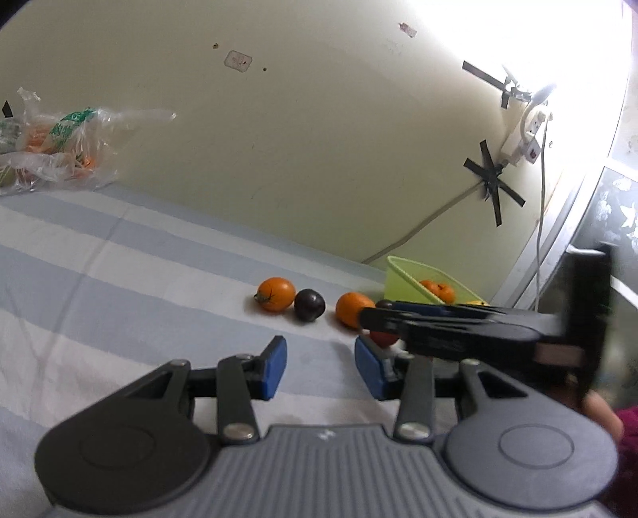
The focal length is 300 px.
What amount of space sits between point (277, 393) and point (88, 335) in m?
0.119

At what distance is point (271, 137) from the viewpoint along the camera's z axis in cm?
37.2

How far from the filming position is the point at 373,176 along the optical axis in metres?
0.445

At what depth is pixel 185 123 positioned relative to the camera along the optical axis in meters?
0.324

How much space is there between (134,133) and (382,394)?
408 millimetres

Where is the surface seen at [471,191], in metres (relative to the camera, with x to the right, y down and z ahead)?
(0.283, -0.156, 0.513)

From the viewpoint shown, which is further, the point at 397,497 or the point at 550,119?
the point at 550,119

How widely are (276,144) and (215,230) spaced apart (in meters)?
0.145

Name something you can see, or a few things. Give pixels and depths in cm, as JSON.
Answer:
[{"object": "wall", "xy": [319, 140], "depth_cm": 39.3}]

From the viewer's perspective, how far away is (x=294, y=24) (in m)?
0.293

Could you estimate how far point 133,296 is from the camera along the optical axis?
174 mm

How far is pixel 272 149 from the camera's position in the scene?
1.248ft

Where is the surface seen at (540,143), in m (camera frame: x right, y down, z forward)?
(0.457, -0.272, 0.464)

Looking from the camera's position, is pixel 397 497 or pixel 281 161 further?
pixel 281 161

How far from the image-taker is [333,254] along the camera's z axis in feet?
1.624

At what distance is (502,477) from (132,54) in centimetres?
47.7

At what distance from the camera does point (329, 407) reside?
173 mm

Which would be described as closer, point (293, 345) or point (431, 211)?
point (293, 345)
